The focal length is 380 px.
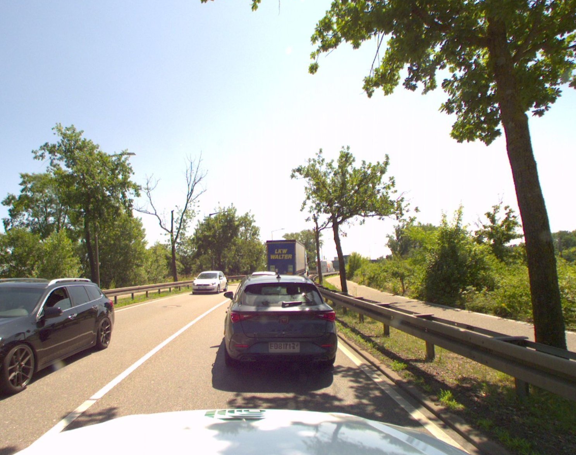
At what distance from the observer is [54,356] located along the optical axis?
500 cm

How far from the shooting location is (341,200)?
15456 millimetres

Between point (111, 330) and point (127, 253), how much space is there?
23.1 metres

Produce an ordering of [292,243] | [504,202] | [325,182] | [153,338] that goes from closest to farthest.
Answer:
[153,338], [325,182], [504,202], [292,243]

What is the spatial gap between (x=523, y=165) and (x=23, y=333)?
6.60 metres

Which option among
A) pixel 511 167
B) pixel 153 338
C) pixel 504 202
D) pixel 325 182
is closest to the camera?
pixel 511 167

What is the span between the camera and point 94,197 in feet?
52.1

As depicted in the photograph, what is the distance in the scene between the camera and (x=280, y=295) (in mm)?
5138

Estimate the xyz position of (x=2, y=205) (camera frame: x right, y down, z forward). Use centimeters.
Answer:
(-3002, -241, 3570)

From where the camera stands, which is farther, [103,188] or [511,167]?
[103,188]

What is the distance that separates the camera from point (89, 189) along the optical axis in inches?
593

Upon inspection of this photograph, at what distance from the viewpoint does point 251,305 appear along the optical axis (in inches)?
202

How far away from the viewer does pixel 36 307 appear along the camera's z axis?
634cm

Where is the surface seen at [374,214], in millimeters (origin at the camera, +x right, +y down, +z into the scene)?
(3508, -468, 16850)

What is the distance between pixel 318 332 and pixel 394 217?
10298 millimetres

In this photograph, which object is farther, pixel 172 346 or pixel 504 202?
pixel 504 202

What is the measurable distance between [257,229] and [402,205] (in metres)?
47.1

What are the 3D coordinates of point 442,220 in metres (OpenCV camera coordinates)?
(5.17, -0.14, 14.06)

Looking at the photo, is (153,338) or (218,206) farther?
(218,206)

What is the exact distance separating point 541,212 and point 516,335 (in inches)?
59.5

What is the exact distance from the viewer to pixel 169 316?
1212cm

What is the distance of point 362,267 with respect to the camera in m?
31.4

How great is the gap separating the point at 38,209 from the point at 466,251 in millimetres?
40455
